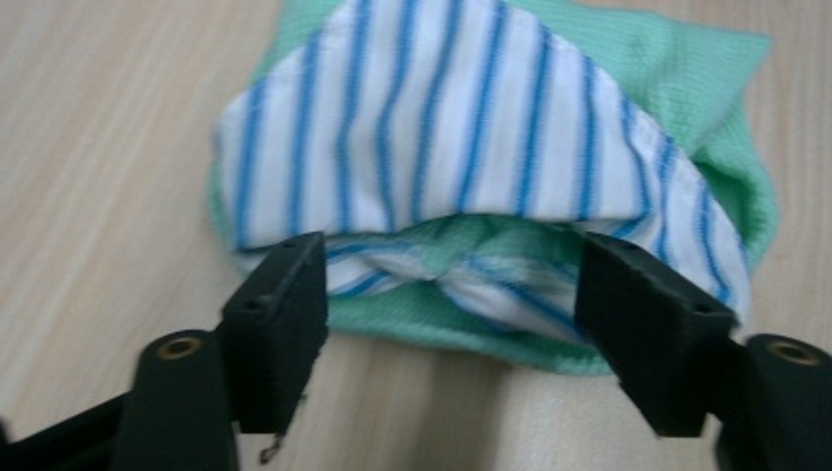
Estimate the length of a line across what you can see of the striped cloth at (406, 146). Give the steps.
Actual size ≈ 12.7 cm
Opposite edges: (229, 108), (725, 215)
Size in pixels = √((725 − 229)² + (215 − 108)²) = 507 px
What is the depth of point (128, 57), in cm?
15.5
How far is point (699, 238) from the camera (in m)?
0.10
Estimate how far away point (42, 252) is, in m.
0.14
